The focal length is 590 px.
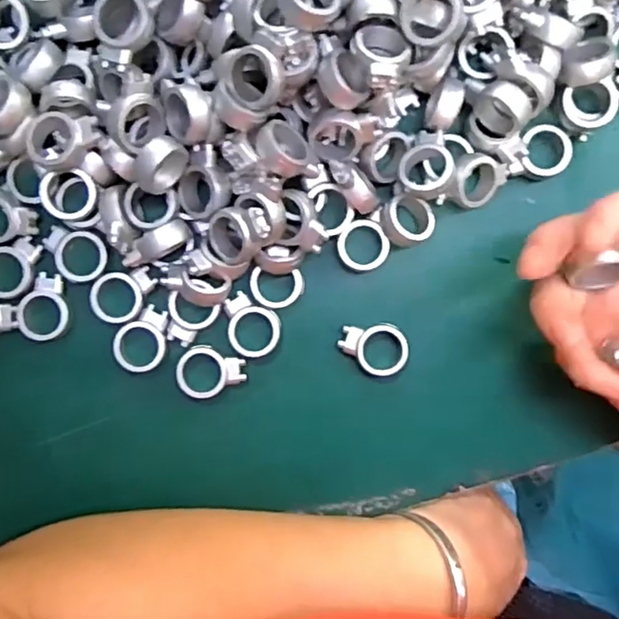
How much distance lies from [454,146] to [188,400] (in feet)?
0.613

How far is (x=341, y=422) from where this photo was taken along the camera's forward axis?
0.306 metres

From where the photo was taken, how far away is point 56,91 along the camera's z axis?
0.267 meters

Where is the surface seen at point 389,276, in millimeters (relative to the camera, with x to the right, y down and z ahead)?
(40, -17, 306)

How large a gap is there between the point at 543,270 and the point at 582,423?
0.100 meters

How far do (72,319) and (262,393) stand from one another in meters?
0.105

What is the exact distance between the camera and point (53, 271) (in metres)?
0.292

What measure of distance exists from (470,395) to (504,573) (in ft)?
0.304

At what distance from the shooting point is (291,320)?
0.300 m

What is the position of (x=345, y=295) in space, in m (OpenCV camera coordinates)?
(0.018, -0.007, 0.302)

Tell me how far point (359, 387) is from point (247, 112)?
146mm

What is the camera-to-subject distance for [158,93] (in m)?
0.274

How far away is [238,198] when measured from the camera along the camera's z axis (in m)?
0.278

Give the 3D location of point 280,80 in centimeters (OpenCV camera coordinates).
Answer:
(-1.3, -10.0, 25.9)

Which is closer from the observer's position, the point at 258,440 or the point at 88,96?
the point at 88,96

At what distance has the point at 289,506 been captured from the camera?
12.09 inches

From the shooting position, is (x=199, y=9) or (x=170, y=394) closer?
(x=199, y=9)

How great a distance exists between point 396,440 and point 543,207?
14.5 centimetres

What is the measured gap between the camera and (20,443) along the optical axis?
293mm

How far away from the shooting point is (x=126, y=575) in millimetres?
244

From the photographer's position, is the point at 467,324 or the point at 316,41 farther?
the point at 467,324
